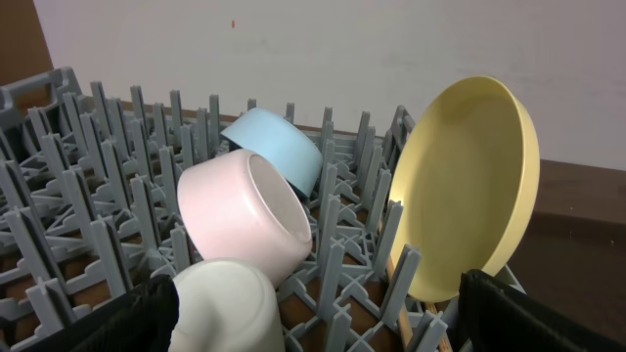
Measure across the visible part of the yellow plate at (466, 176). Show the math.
Real size ~ 17.2 cm
Edges: (426, 301), (499, 82)
Apparent size = sqrt((499 - 426)**2 + (301 - 82)**2) = 231 px
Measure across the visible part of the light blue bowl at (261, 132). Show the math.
Real size ~ 10.1 cm
Edges: (240, 116), (317, 177)
Apparent size = sqrt((317 - 240)**2 + (177 - 116)**2) = 98 px
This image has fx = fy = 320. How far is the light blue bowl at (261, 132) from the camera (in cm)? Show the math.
Depth = focal length * real size / apparent size = 320 * 10.1 / 98 = 33.0 cm
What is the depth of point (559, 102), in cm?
55.9
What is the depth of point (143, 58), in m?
0.572
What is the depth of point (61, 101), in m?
0.435
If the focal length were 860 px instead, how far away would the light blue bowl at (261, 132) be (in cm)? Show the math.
Depth = focal length * real size / apparent size = 860 * 10.1 / 98 = 88.6 cm
